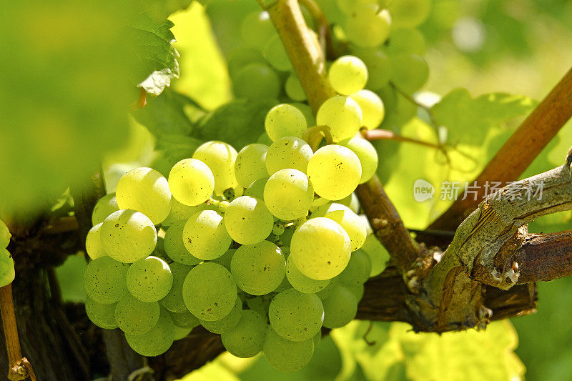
> Can the hand, opened 1.1 inches, get around the green grape at (320, 248)?
yes
